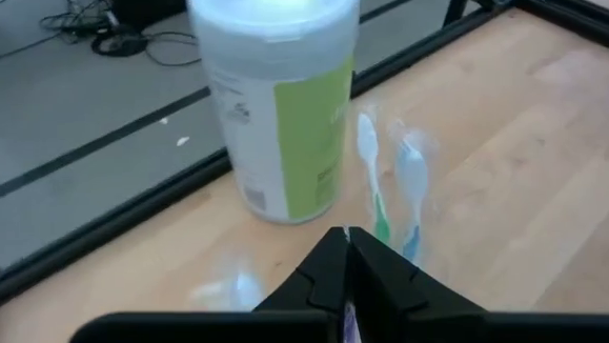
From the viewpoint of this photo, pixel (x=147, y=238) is 34.3 centimetres away.
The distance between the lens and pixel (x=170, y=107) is 172.8 centimetres.
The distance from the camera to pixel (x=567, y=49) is 51.5 centimetres.
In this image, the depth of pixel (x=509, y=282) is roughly 30.6 centimetres.
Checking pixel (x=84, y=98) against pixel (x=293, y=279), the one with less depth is pixel (x=293, y=279).
